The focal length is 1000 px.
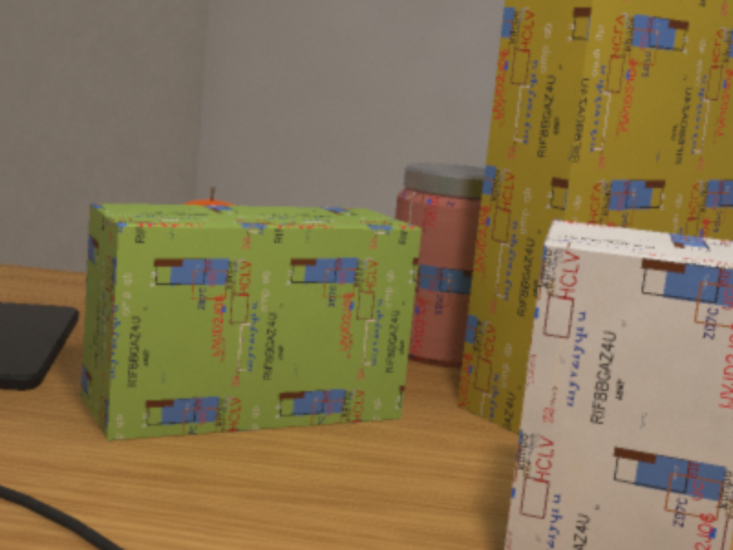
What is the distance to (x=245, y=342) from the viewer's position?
1.597 feet

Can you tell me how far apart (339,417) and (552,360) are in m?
0.185

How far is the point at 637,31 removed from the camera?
507mm

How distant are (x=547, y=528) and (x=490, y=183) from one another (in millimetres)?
220

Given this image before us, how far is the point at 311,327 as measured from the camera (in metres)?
0.502

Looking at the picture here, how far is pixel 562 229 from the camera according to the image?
390mm

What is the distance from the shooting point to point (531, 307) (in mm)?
524

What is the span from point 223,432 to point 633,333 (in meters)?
0.221

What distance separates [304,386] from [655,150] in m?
0.221

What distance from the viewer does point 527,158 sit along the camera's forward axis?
1.706ft

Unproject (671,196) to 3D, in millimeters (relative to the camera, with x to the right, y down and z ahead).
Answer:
(163, -43, 554)

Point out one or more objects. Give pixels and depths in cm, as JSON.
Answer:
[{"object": "box", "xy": [244, 317], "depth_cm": 48.3}, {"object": "phone", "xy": [19, 342], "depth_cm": 57.1}]

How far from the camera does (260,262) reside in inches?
18.92

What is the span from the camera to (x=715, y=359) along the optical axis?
34.8cm

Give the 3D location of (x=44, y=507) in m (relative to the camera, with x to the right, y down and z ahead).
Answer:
(-0.126, 0.091, 0.384)
